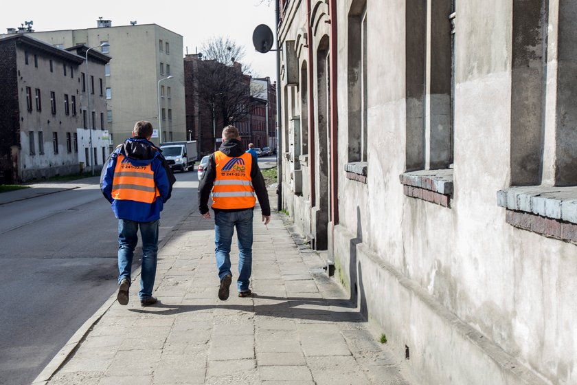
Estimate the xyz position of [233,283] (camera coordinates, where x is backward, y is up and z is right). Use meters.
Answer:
(-8.27, -1.11, -0.67)

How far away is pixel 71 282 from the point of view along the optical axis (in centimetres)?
894

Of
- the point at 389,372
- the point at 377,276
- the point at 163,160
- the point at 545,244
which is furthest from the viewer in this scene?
the point at 163,160

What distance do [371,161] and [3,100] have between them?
37621 mm

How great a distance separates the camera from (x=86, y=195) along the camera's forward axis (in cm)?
2762

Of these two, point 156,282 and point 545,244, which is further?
point 156,282

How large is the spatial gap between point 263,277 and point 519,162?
5.69 metres

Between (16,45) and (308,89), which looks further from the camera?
(16,45)

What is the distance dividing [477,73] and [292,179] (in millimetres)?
11108

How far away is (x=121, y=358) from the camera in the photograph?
5352mm

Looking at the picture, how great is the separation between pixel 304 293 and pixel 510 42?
16.0 feet

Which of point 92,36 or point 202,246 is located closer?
point 202,246

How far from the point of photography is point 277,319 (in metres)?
6.51

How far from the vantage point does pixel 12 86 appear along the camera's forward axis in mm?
39438

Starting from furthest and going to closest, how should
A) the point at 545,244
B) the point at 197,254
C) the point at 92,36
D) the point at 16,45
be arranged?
the point at 92,36 → the point at 16,45 → the point at 197,254 → the point at 545,244

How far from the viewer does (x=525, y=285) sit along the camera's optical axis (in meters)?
3.11

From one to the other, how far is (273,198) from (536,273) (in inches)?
801

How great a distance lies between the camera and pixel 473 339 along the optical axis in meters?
3.64

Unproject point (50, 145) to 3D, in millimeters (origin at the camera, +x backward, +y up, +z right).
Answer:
(-44906, 3116, -15764)

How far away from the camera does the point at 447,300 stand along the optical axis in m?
4.25

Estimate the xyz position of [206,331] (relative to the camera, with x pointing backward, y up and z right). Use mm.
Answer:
(-6090, -1249, -737)

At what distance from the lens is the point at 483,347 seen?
11.5 ft

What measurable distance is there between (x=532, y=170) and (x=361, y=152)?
182 inches
